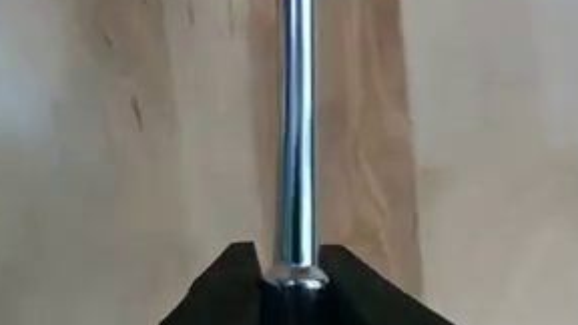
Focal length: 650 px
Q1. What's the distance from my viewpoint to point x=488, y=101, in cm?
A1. 13.7

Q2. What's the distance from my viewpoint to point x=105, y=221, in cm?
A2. 12.8

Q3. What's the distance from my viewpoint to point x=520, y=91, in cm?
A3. 13.8

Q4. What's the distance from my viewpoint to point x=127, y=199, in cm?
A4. 12.8

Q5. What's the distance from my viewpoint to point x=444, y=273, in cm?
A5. 14.1

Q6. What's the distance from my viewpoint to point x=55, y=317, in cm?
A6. 12.9

